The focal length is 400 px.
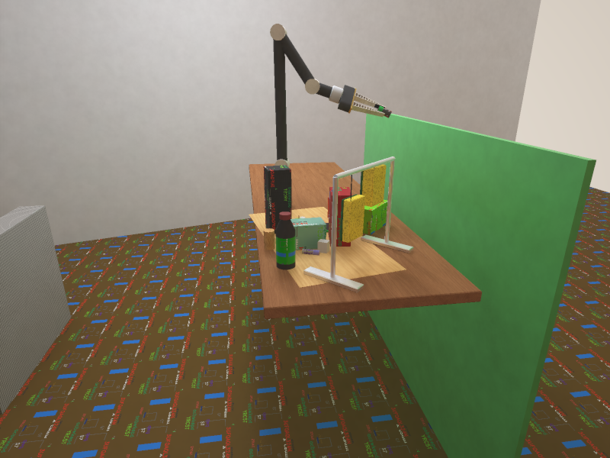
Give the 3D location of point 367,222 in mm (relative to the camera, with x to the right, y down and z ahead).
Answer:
(201, -21, 1283)

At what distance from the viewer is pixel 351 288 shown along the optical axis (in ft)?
3.11

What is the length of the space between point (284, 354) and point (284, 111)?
1286 millimetres

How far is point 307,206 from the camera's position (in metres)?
1.58

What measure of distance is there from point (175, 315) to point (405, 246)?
70.65 inches

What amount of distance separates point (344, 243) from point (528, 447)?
47.82 inches

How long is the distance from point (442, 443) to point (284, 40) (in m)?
1.66

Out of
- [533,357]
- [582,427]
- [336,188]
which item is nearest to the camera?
[336,188]

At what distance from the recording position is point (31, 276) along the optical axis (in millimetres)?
2049

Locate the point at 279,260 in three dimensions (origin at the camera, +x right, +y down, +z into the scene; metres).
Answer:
(-0.067, 0.083, 1.051)

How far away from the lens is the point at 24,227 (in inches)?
79.10

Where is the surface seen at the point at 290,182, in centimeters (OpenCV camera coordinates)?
(-4.6, -14.4, 125.4)

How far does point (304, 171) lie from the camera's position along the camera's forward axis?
86.08 inches

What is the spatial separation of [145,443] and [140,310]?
1.07m

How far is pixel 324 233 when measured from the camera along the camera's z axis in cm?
117.3

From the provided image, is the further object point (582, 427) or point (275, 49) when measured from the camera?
point (582, 427)

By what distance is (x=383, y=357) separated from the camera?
2130 millimetres

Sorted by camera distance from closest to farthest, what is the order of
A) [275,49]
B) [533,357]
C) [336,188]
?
[336,188]
[533,357]
[275,49]

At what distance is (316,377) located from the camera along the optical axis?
1.99 metres

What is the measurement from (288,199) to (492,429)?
0.97 metres

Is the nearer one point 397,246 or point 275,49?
point 397,246

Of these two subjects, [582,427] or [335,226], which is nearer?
[335,226]

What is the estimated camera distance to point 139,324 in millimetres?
2416
